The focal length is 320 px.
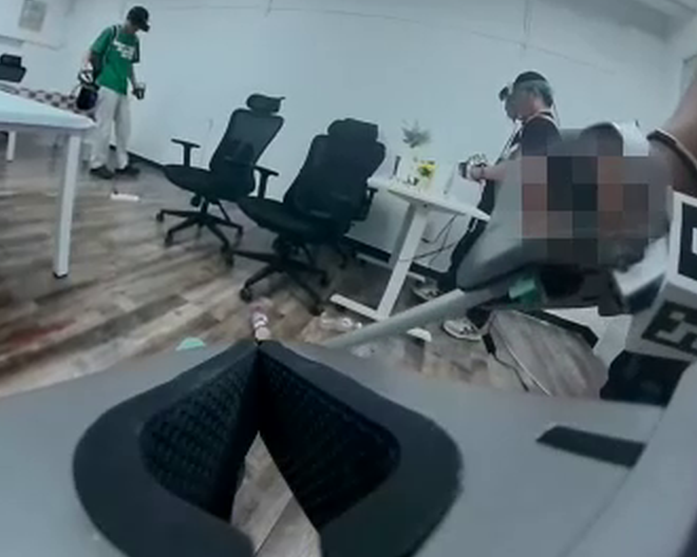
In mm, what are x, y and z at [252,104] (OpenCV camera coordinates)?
(-684, -1303, 2075)

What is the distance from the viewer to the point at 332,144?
2.000 meters

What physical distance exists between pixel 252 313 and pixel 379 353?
2.110 ft

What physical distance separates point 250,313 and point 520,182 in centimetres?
145.0

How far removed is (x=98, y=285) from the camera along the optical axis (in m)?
1.173

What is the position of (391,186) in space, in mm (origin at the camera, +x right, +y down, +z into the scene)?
(221, -433, 1535)

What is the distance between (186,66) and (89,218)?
90.70 inches

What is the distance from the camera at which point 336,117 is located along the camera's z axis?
2.609 metres

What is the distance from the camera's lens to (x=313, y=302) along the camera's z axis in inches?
72.14

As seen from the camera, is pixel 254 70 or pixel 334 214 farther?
pixel 254 70

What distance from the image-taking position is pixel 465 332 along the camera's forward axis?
6.851ft

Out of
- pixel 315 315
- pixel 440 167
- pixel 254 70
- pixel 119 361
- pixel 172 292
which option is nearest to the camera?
pixel 119 361

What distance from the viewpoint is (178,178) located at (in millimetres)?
1702

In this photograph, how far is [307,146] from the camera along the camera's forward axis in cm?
274.2

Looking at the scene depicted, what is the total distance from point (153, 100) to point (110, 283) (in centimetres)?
297.6

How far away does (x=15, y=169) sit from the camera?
166.0 centimetres

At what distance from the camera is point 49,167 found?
1992 millimetres

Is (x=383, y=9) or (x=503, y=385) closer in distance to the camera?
(x=503, y=385)

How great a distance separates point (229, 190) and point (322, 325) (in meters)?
1.031

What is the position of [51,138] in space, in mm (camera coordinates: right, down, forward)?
(-3906, -1678, 2749)

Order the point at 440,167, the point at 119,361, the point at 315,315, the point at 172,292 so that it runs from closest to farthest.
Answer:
the point at 119,361, the point at 172,292, the point at 315,315, the point at 440,167

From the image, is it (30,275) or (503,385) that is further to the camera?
(503,385)

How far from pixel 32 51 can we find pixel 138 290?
5.317m
